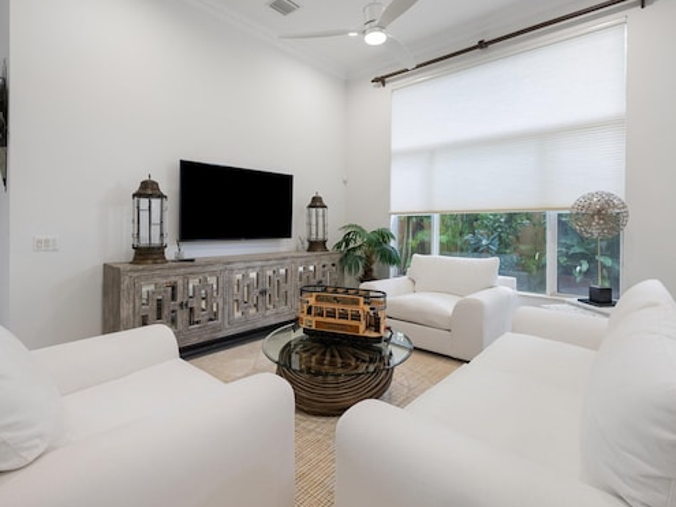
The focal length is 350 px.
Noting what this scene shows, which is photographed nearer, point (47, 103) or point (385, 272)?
point (47, 103)

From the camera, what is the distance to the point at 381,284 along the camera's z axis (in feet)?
11.4

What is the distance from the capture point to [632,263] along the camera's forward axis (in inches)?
113

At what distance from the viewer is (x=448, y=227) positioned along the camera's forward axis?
13.4ft

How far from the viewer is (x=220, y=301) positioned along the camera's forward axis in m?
3.18

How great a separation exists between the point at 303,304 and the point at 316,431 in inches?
26.8

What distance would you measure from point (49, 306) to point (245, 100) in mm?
2574

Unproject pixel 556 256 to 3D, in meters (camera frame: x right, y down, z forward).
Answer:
(2.13, 0.02, 3.35)

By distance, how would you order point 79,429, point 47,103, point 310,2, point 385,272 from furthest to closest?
point 385,272 > point 310,2 > point 47,103 > point 79,429

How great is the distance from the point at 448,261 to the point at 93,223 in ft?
10.3

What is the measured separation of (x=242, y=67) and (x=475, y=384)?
3.74 metres

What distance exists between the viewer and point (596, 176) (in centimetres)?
302

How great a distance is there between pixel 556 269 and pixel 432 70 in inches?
102

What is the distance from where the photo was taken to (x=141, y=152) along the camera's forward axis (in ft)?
10.1

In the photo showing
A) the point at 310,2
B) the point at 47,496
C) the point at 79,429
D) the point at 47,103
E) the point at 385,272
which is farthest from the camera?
the point at 385,272

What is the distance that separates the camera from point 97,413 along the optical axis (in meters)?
1.30

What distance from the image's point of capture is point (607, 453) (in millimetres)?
741

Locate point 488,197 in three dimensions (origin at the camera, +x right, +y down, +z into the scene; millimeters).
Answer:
(1603, -603, 3656)

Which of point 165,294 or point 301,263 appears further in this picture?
point 301,263

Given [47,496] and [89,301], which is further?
[89,301]

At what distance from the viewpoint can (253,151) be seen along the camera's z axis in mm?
3856

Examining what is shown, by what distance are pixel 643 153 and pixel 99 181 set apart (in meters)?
4.44

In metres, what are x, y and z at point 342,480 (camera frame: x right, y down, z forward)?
(0.01, 0.62, 1.00)
